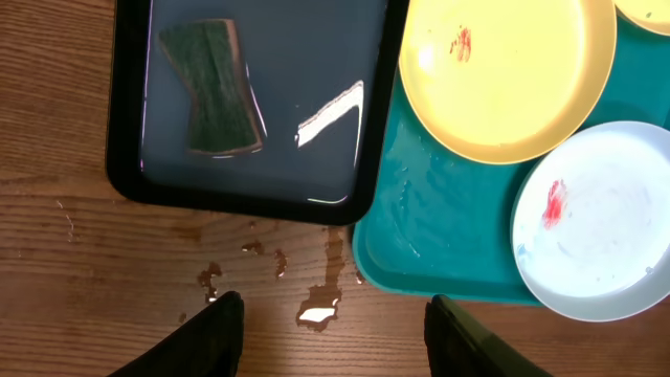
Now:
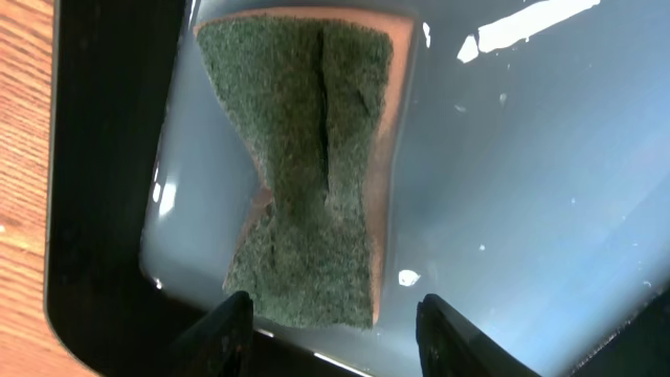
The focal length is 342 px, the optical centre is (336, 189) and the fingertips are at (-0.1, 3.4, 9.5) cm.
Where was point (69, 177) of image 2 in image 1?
[117, 91]
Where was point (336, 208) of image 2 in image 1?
[227, 91]
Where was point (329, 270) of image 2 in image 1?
[230, 118]
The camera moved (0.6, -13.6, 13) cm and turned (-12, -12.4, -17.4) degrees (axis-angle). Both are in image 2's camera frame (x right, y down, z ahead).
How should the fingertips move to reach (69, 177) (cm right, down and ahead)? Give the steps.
In image 1: (117, 91)
Lens distortion: small
Without the rotation = (117, 91) rotated by (12, 12.4, 17.4) degrees = (241, -30)
Parallax in y = -30 - 177 = -207 px
Pixels from centre = -30 - 189 = -219 px
Depth = (focal length * move down - pixels from centre * move ahead) / parallax = (342 * (-13.6) - (-219) * 13) / (-207) = (-4651.2 - (-2847)) / (-207) = -1804.2 / (-207) = 8.7 cm
Right of the camera = (x - centre x) * depth / focal length = (69 - 336) * 8.7 / 342 = -6.8 cm
Down from the camera = (y - centre y) * depth / focal length = (177 - 189) * 8.7 / 342 = -0.3 cm
Offset = (right, down, depth) - fingertips = (-6.8, -0.3, 8.7) - (-0.1, 3.4, 9.5) = (-6.7, -3.7, -0.8) cm
If I closed now, would that point be between the fingertips? no
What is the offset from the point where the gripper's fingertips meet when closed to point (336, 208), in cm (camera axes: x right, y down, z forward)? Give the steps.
In image 1: (227, 91)
Lens distortion: small
Without the rotation = (227, 91) rotated by (12, 12.4, 17.4) degrees = (344, -6)
Parallax in y = -6 - 208 = -214 px
Pixels from centre = -6 - 189 = -195 px
Depth = (focal length * move down - pixels from centre * move ahead) / parallax = (342 * (-13.6) - (-195) * 13) / (-214) = (-4651.2 - (-2535)) / (-214) = -2116.2 / (-214) = 9.9 cm
Right of the camera = (x - centre x) * depth / focal length = (336 - 336) * 9.9 / 342 = 0.0 cm
Down from the camera = (y - centre y) * depth / focal length = (208 - 189) * 9.9 / 342 = 0.5 cm
Offset = (right, down, depth) - fingertips = (0.0, 0.5, 9.9) - (-0.1, 3.4, 9.5) = (0.1, -2.9, 0.4) cm
If I closed now, would that point be between the fingertips? no
